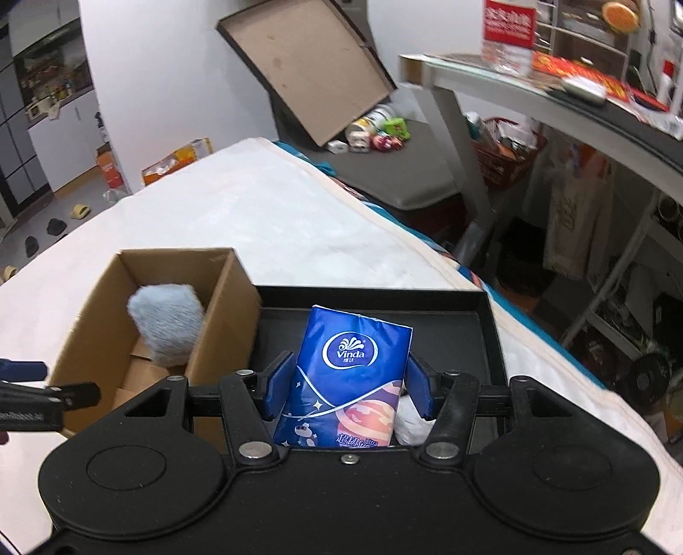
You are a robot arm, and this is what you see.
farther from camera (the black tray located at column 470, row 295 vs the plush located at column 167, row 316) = The black tray
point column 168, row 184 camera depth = 60.4 centimetres
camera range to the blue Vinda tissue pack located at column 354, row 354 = 12.6 centimetres
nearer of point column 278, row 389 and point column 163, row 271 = Point column 278, row 389
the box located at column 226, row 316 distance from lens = 24.8 centimetres
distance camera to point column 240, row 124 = 146.6 centimetres
